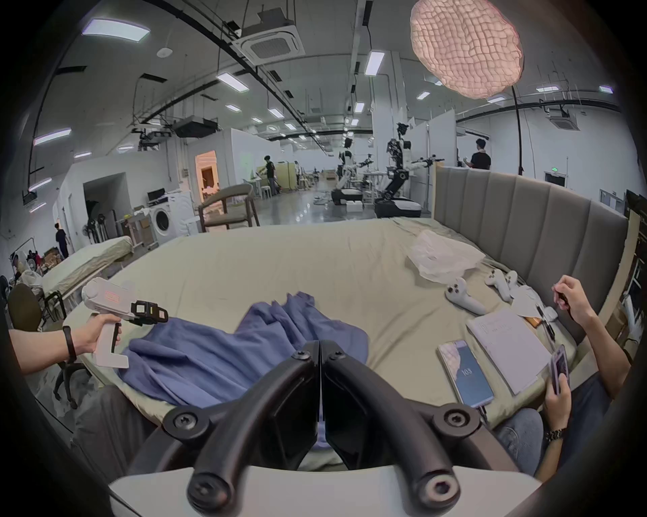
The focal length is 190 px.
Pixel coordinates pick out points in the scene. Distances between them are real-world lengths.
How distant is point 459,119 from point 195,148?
1178.7 cm

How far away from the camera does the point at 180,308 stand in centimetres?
46.6

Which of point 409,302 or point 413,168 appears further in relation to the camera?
point 413,168

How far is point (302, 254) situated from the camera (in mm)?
752

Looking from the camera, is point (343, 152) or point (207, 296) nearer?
point (207, 296)

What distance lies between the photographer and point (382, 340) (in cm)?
35.7

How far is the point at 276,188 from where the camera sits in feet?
22.72

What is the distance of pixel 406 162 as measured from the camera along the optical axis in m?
2.29

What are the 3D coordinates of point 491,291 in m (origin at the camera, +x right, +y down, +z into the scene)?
(0.515, 0.101, 0.437)

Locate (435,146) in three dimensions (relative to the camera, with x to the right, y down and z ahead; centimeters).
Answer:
(188.8, -190.9, 251.8)

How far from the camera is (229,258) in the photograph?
2.527ft

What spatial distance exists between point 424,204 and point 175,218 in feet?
14.76

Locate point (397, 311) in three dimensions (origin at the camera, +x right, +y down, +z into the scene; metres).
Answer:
(0.177, 0.127, 0.430)

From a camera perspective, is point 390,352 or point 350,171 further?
point 350,171

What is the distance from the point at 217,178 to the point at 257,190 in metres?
1.95

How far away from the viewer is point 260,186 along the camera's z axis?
6790 millimetres

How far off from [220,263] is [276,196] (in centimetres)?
652.3

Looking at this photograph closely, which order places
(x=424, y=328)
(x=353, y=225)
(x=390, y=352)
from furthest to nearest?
1. (x=353, y=225)
2. (x=424, y=328)
3. (x=390, y=352)

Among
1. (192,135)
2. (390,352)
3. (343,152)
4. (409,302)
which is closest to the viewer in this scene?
(390,352)

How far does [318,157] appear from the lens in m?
7.03

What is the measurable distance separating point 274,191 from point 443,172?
682.9 cm

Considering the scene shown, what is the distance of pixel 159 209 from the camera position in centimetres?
228.8

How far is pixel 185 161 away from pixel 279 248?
28.622 ft
